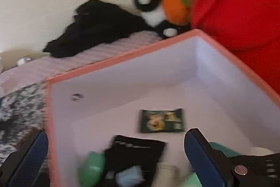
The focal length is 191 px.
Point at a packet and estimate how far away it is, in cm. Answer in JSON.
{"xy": [161, 121], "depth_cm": 36.6}
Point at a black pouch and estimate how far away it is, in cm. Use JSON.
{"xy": [136, 155], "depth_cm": 30.8}
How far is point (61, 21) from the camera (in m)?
0.709
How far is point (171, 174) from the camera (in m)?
0.251
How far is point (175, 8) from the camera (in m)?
0.507
